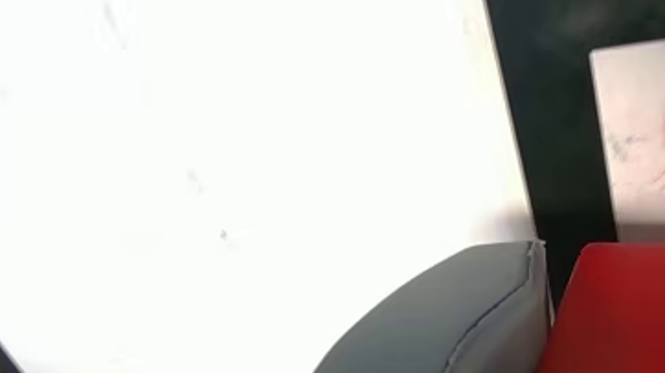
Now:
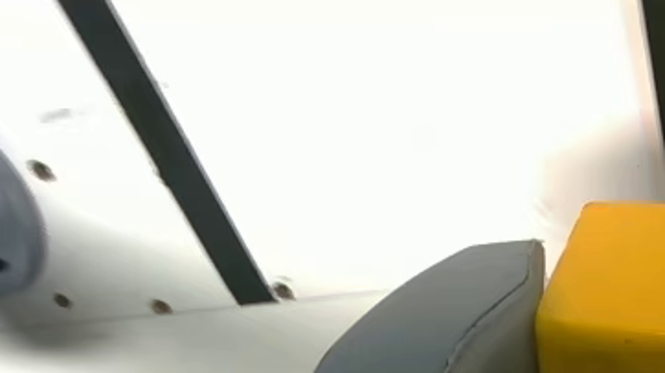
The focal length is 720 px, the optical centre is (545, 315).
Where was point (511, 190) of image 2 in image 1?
[345, 317]
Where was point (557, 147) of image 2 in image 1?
[401, 268]
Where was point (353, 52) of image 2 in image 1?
[111, 125]
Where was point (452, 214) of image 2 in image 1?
[271, 340]
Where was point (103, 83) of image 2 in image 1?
out of view
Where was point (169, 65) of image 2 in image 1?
out of view
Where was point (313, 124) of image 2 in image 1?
[72, 215]
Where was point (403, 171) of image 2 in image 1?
[199, 284]
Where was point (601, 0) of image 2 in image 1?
[447, 76]
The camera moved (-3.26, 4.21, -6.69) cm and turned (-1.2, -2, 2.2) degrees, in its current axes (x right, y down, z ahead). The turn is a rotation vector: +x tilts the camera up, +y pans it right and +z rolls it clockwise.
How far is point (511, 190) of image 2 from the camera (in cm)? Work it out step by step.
In image 1: (345, 317)
Lens distortion: small
Corrected for the turn = (345, 317) rotated by (1.2, 2, -2.2) degrees = (372, 309)
Parallax in x = 372 - 511 = -139 px
Pixels from centre = 372 - 545 = -173 px
Depth = (focal length * move right - pixels from centre * move ahead) / parallax = (720 * (-3.26) - (-173) * (-6.69)) / (-139) = (-2347.2 - 1157.37) / (-139) = -3504.57 / (-139) = 25.2 cm
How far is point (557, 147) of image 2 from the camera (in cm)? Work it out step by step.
In image 1: (401, 268)
Lens distortion: small
Corrected for the turn = (401, 268) rotated by (1.2, 2, -2.2) degrees = (425, 258)
Parallax in x = 425 - 557 = -132 px
Pixels from centre = 425 - 545 = -120 px
Depth = (focal length * move right - pixels from centre * move ahead) / parallax = (720 * (-3.26) - (-120) * (-6.69)) / (-132) = (-2347.2 - 802.8) / (-132) = -3150 / (-132) = 23.9 cm
